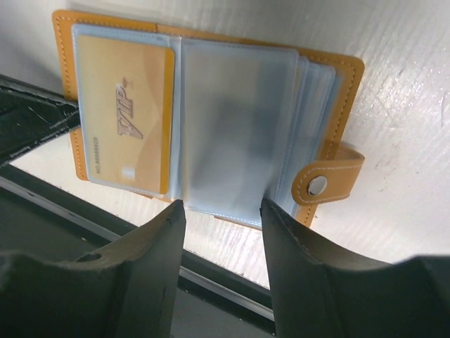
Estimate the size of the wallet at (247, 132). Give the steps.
True span ~ 15.1 cm
Edges: (79, 104), (353, 150)
Span in the image = sqrt((353 - 79)**2 + (150 - 104)**2) = 278 px
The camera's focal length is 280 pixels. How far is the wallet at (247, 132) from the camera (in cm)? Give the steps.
Depth = focal length * true span / span in the image = 280 * 15.1 / 278 = 15.2 cm
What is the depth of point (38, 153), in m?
0.20
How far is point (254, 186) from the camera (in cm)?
15.2
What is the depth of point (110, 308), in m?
0.06
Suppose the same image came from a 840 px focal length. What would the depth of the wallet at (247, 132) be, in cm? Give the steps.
Depth = focal length * true span / span in the image = 840 * 15.1 / 278 = 45.6 cm
